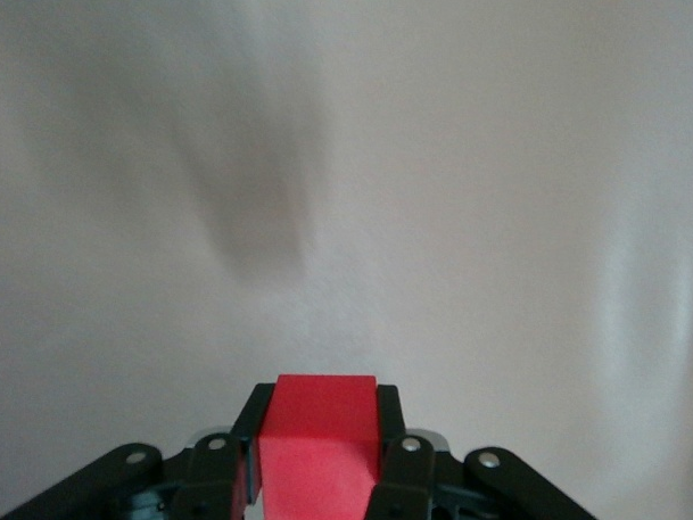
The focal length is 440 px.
Question: Quick one: the red cube seen at x=320, y=440 or the spot at x=470, y=114, which is farther out from the camera?
Answer: the spot at x=470, y=114

Question: How far into the scene is the spot at x=436, y=340, counting from the camera?
Answer: 26.6 cm

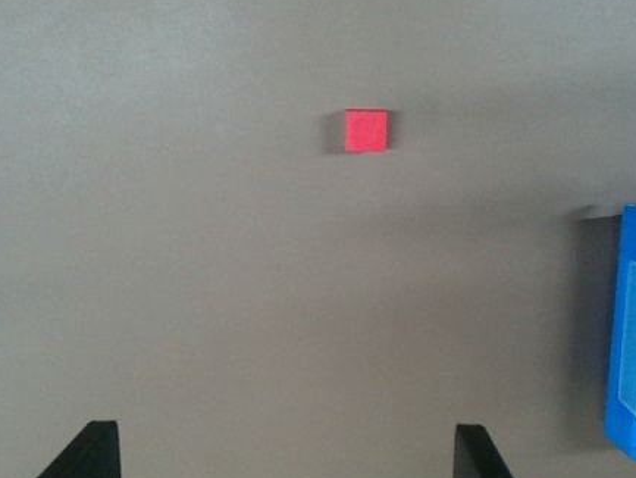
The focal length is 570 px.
Question: Quick one: the spot at x=367, y=472 or the spot at x=397, y=5, which is farther out from the camera?
Answer: the spot at x=367, y=472

Question: How far into the scene is the red cube seen at x=367, y=130, counting from the camera?
Answer: 49.4 cm

